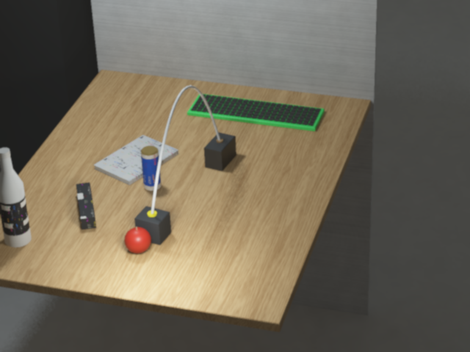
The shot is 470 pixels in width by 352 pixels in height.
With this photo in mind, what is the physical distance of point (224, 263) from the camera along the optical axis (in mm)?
3524

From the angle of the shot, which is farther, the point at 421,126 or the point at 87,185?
the point at 421,126

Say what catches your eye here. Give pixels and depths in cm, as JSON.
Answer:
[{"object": "can", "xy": [150, 167], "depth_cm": 378.8}, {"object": "bottle", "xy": [12, 204], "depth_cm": 354.4}]

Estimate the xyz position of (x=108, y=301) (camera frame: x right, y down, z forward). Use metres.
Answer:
(-0.341, 0.339, 3.431)

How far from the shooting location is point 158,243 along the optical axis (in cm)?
360.2

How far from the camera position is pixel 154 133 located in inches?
162.19

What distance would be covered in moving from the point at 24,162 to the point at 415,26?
2591mm

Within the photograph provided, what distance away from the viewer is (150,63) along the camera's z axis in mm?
4427

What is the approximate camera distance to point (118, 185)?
12.697ft

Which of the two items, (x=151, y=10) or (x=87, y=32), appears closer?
(x=151, y=10)

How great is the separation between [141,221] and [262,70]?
0.943m

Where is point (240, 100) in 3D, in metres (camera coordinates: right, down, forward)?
(0.018, -0.253, 4.250)

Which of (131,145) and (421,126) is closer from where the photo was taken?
(131,145)

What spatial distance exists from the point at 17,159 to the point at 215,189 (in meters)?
1.430

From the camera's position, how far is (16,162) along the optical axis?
5026 millimetres

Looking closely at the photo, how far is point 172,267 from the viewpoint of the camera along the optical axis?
351.8cm

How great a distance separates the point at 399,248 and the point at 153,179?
5.237ft

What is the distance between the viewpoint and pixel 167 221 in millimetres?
3608
